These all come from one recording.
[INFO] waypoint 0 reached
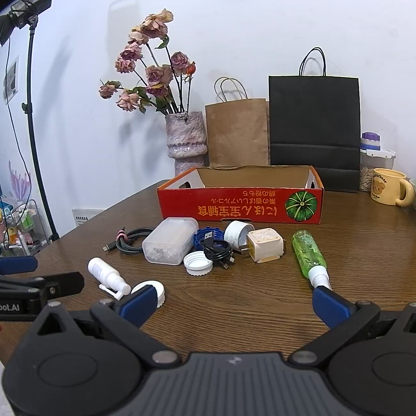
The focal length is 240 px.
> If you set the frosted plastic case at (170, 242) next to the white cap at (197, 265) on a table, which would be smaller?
the white cap
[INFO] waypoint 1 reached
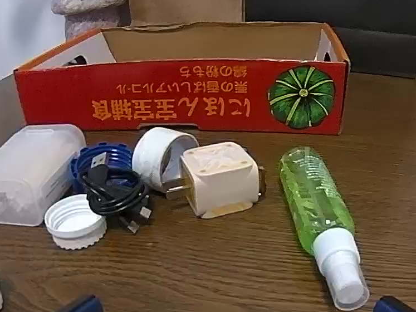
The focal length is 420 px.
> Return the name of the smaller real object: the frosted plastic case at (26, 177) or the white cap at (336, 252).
the white cap
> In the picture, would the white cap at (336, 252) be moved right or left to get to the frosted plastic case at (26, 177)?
left
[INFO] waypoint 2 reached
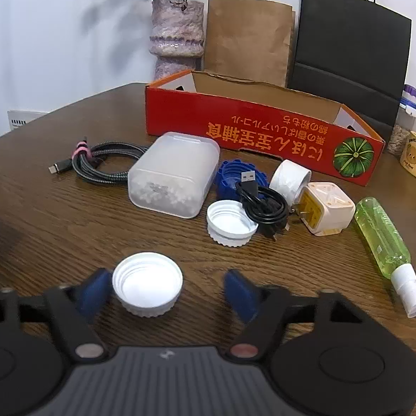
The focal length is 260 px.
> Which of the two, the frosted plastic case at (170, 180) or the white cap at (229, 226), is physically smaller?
the white cap
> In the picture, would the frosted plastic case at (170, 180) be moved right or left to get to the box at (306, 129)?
right
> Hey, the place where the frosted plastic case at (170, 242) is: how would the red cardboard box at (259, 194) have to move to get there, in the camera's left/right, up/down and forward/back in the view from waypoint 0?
left by 5.3 inches, down by 3.2 inches, back by 3.8 inches
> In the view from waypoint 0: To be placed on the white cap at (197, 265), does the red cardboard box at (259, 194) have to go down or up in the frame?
down
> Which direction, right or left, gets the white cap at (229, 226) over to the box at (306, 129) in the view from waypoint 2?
right
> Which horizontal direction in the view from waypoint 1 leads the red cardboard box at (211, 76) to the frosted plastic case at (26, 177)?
left
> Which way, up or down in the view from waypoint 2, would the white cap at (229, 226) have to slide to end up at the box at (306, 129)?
up
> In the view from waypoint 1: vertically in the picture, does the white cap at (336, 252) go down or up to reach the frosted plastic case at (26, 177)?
up
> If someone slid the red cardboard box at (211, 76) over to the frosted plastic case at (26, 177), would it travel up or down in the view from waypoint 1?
down
